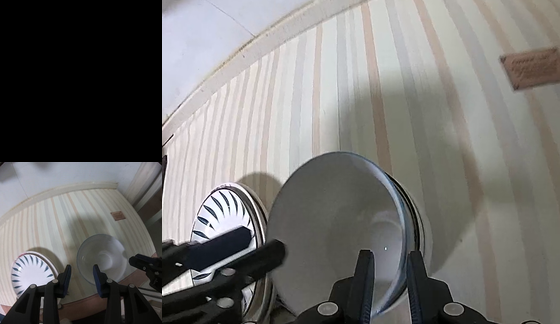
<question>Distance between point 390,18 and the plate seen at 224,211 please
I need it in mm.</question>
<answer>352</answer>
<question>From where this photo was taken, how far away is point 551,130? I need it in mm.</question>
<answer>192</answer>
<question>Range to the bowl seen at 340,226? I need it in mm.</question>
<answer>183</answer>
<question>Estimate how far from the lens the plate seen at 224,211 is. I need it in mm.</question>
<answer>331</answer>
